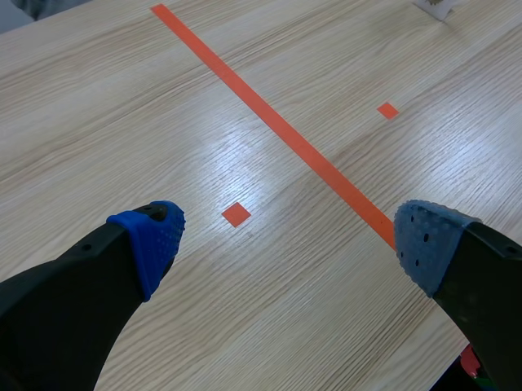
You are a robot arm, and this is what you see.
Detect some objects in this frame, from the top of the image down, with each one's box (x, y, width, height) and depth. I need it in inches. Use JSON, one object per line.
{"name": "orange tape strip", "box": [151, 4, 244, 244], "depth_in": 12.0}
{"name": "orange tape square", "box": [378, 103, 21, 17], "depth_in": 14.2}
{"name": "orange tape square", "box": [222, 202, 29, 25], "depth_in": 11.8}

